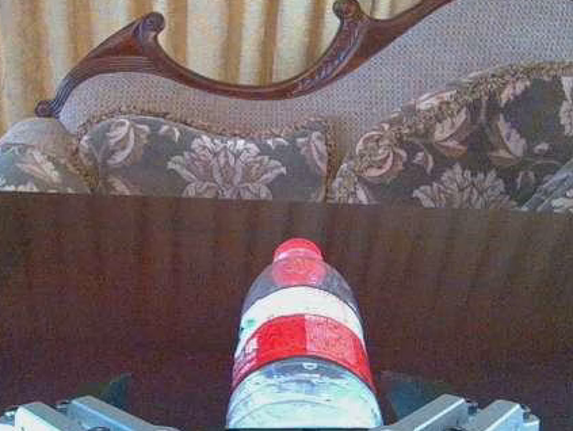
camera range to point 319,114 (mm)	1648
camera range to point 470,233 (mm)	510
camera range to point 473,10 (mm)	1657
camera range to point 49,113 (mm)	1540
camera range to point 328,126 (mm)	1581
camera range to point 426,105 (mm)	1529
